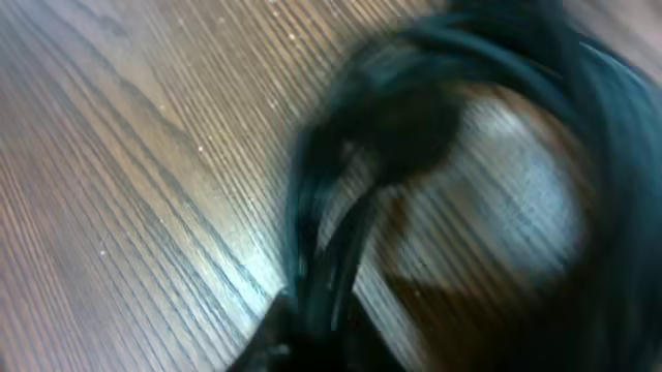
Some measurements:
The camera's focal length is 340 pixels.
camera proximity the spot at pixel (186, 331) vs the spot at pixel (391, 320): The spot at pixel (391, 320).
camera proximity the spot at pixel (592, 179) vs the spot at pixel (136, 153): The spot at pixel (592, 179).
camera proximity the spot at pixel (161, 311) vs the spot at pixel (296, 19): The spot at pixel (296, 19).
